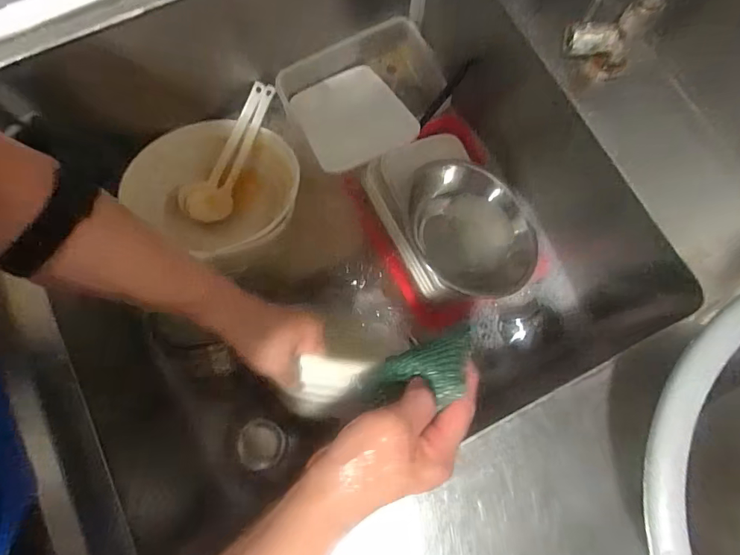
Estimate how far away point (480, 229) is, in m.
0.562
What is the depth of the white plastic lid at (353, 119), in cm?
62.2
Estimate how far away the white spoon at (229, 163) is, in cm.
63.9
